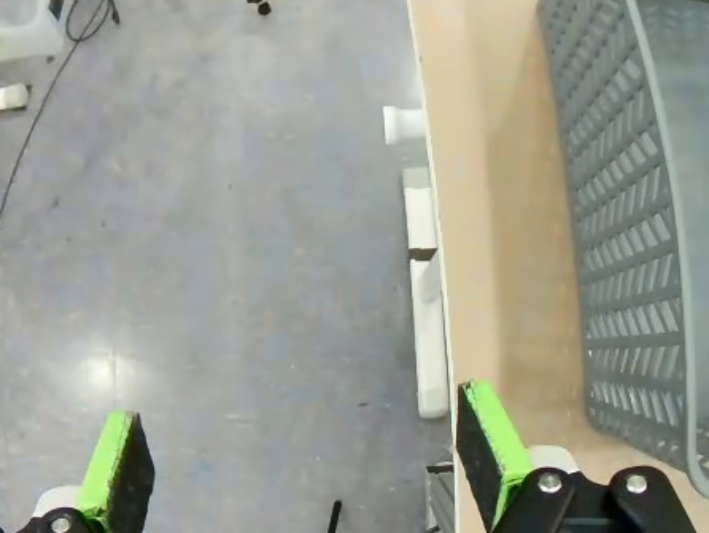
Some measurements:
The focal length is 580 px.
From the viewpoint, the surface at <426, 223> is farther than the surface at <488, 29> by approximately 81.2 cm.
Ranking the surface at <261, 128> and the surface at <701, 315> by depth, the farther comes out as the surface at <261, 128>.
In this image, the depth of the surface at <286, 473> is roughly 113.6 cm.
